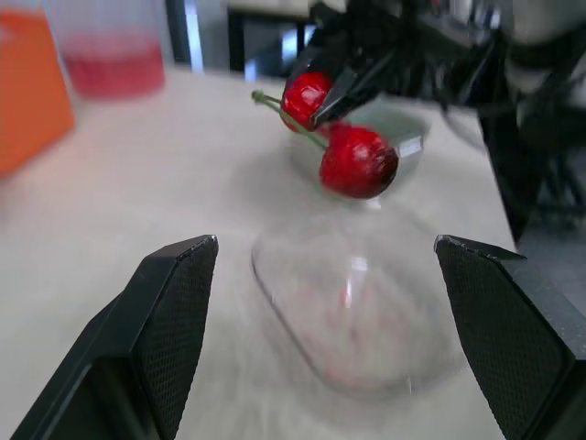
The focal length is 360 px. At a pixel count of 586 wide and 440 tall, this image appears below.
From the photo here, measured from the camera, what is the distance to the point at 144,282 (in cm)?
6.8

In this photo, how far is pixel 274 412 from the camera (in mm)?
253

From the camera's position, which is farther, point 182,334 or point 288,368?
point 288,368

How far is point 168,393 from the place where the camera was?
6.6cm

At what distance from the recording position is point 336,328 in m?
0.313

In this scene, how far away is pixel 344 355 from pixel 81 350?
0.262 m

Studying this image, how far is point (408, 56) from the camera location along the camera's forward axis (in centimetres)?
19.5

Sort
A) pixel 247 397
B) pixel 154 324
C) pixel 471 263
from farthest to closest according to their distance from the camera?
pixel 247 397 > pixel 471 263 > pixel 154 324

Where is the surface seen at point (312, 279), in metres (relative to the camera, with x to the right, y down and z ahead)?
(0.015, 0.055, 0.348)

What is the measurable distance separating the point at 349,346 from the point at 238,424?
0.344 feet

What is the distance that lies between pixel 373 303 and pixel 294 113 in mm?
218

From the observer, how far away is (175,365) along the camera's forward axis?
6.9cm

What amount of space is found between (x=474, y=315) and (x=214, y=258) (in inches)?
2.62

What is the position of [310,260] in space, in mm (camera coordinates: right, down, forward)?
(13, 39, 362)

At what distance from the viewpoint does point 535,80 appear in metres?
0.308

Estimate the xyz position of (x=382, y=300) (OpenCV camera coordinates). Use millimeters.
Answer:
(78, 73, 337)

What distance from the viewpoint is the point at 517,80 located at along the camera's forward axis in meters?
0.318

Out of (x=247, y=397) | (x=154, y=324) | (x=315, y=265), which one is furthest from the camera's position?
(x=315, y=265)

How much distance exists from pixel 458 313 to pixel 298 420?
20.1 cm

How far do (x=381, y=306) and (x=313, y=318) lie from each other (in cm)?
6.4

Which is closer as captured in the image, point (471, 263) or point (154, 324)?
point (154, 324)

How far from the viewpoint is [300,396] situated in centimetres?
26.3

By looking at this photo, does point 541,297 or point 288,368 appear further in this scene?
point 288,368
